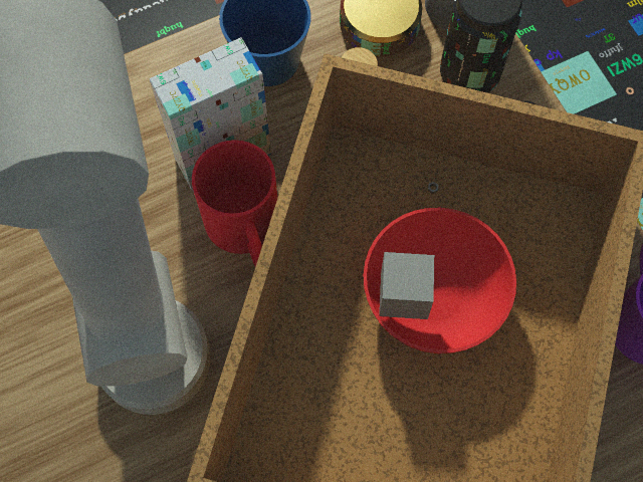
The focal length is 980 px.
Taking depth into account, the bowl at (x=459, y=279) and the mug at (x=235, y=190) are 9 in apart.
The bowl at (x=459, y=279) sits 37 in from the camera.
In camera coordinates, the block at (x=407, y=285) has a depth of 33 in.
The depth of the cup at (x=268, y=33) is 41 in.
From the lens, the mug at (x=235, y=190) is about 38 in away.
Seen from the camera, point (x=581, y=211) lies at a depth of 38 in.
